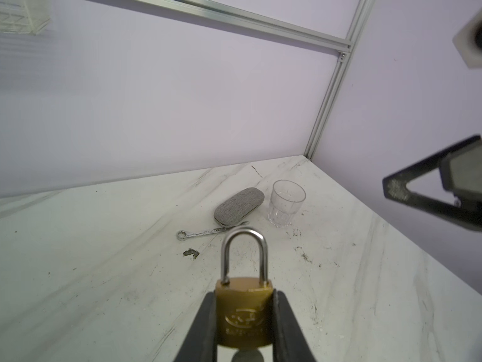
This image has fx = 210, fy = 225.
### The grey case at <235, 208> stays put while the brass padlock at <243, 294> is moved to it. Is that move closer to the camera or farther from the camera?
farther

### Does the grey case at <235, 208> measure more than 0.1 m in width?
no

